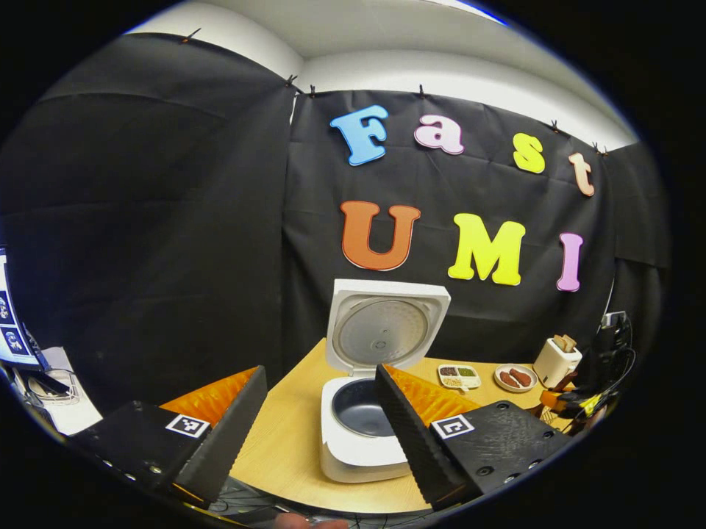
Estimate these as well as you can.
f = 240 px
The surface at [145, 213] appears at a camera distance of 0.46 metres.
Between the surface at [290, 416] and the surface at [283, 202], the one that lies farther from the camera is the surface at [283, 202].
Looking through the camera, the surface at [375, 355] is about 0.49 metres away.
The surface at [322, 270] and the surface at [297, 386] differ in depth, and the closer of them is the surface at [297, 386].
